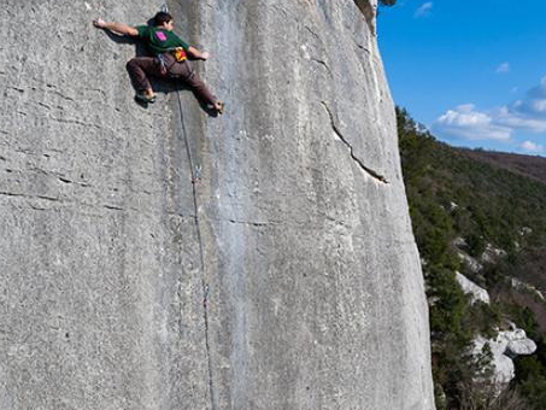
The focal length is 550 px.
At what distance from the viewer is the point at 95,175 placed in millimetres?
4203

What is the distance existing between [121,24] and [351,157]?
8.73ft

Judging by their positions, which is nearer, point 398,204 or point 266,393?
point 266,393

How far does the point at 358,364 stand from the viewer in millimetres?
5576

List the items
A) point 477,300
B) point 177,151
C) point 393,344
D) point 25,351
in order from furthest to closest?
point 477,300
point 393,344
point 177,151
point 25,351

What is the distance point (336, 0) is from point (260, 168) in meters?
2.67

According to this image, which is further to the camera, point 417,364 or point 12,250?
point 417,364

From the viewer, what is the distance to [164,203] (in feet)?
14.7

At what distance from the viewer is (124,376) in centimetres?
411

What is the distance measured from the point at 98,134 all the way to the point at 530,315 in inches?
668

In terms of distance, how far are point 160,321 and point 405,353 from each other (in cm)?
331

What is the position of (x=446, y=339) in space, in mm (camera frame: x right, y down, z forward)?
(3924, 3055, 11802)

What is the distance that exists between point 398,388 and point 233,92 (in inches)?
149

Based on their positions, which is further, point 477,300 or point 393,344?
point 477,300

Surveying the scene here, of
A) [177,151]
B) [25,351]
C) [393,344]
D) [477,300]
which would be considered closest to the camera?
[25,351]

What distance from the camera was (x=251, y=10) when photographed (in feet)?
17.5

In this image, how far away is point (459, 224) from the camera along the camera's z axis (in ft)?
72.7

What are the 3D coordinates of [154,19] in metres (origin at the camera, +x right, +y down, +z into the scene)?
(-0.85, -1.41, 4.57)

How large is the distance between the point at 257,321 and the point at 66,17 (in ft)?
8.80

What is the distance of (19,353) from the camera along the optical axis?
12.4 ft

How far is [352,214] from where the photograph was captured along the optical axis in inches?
233

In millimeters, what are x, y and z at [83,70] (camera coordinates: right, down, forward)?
(-1282, -942, 4313)

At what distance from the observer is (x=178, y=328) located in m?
4.37
